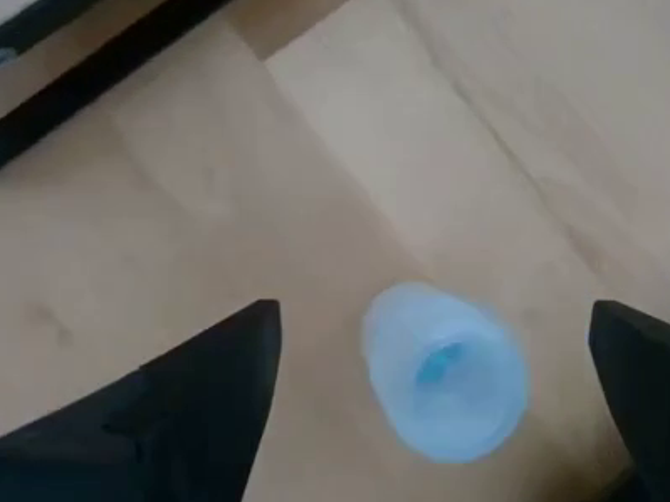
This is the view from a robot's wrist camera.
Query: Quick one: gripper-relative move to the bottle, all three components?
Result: 0.1 cm to the left, 1.2 cm down, 0.4 cm forward
